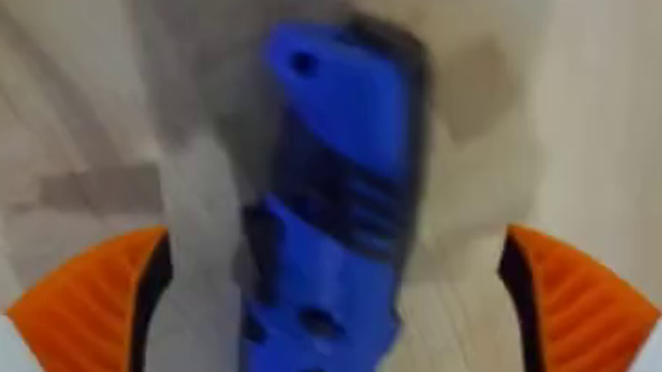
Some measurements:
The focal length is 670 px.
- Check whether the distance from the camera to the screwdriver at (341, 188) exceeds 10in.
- Nope
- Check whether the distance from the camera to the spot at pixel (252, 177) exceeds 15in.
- Nope
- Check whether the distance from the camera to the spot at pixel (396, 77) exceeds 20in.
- Nope
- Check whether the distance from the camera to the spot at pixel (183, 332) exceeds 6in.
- Yep
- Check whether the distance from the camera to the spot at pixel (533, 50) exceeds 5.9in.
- Yep
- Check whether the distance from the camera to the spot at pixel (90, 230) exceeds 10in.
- Nope
